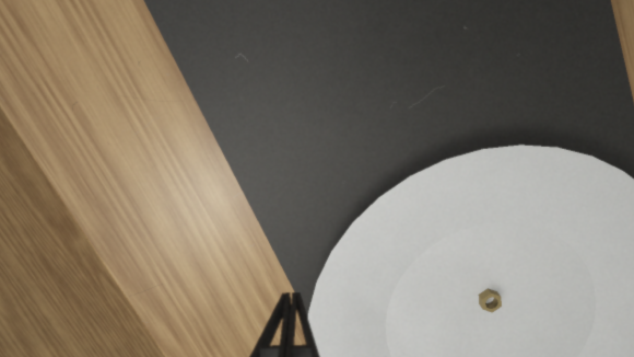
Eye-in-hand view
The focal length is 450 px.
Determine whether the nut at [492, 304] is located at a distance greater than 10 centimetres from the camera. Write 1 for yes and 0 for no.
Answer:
1
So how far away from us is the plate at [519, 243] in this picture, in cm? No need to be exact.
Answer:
around 29 centimetres
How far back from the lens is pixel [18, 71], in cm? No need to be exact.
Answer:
around 26 centimetres
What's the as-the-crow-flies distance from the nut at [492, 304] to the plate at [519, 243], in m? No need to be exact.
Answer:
around 0.05 metres
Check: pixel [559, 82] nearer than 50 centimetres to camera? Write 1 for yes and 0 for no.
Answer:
1
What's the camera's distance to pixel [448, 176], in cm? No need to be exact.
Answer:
around 26 centimetres
